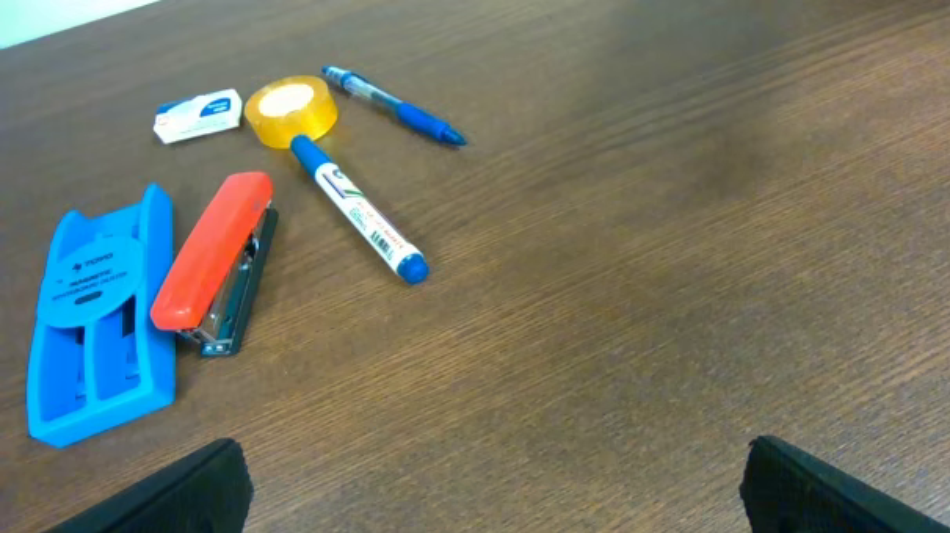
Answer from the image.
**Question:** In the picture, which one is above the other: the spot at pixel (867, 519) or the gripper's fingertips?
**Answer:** the gripper's fingertips

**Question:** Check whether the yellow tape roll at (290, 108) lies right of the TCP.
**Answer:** no

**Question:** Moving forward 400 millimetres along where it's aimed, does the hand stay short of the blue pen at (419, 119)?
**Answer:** no

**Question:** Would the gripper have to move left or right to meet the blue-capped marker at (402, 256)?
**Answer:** left

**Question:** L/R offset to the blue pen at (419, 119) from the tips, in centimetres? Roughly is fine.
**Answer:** left 5 centimetres

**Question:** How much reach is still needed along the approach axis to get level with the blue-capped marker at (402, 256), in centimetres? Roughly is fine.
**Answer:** 16 centimetres

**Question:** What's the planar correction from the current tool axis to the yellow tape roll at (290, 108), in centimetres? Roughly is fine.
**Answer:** left 13 centimetres, up 3 centimetres

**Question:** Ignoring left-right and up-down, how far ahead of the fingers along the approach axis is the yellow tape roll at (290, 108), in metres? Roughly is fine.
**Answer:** 0.27 metres

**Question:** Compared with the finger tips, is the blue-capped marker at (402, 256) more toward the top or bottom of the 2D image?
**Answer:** top

